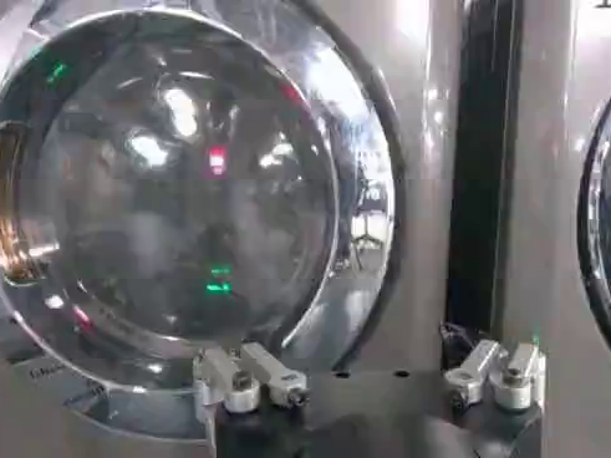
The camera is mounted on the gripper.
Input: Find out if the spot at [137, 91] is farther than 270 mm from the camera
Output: Yep
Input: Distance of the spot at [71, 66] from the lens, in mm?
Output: 524
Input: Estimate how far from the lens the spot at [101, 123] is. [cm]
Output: 55.3
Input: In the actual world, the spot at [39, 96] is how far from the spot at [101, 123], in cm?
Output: 7.4
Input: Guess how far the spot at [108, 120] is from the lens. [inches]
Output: 21.6
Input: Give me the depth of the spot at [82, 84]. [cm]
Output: 53.9
